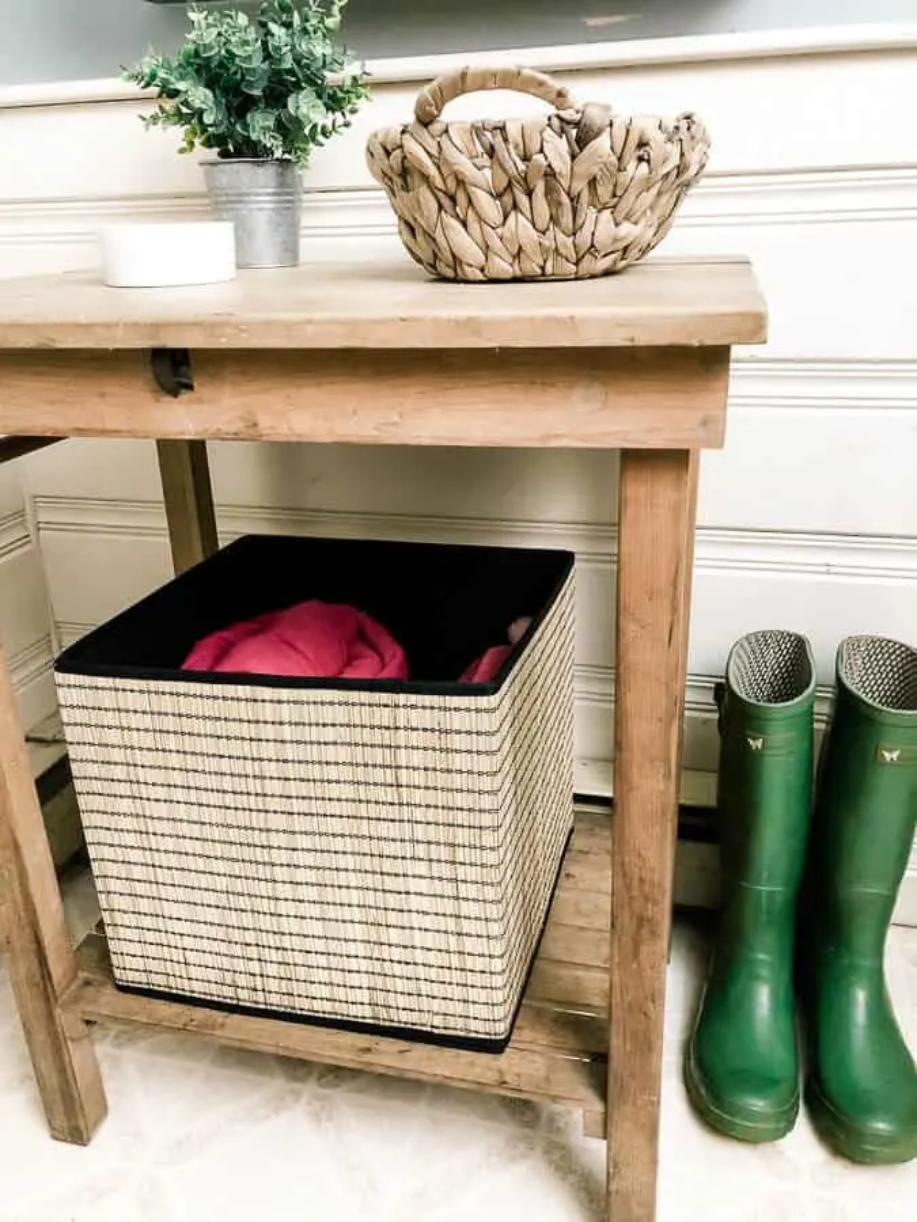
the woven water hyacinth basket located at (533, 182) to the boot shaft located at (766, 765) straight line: 1.6 ft
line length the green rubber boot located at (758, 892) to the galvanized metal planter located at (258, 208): 2.3 ft
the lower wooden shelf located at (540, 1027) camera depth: 4.0 ft
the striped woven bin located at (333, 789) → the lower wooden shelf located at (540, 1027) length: 0.8 ft
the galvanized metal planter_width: 0.3 ft
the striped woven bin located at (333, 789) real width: 1.2 ft
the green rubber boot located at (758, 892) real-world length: 1.4 ft
